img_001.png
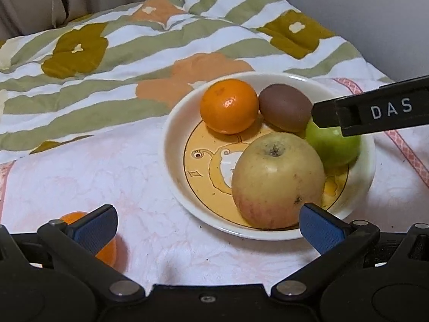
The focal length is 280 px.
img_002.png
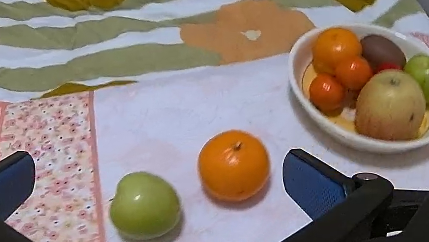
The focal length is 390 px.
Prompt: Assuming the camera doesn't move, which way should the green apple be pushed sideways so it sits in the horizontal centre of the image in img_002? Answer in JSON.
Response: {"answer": "right"}

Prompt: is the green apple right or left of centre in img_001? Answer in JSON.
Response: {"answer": "right"}

